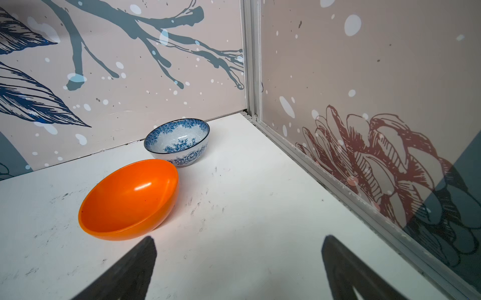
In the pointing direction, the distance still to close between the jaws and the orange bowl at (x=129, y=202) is 11.7 centimetres.
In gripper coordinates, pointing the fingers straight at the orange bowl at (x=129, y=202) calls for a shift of 15.7 centimetres to the left and 8.3 centimetres down.
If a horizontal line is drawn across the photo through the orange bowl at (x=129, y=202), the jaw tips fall below it.
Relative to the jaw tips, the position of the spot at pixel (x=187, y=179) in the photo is higher.
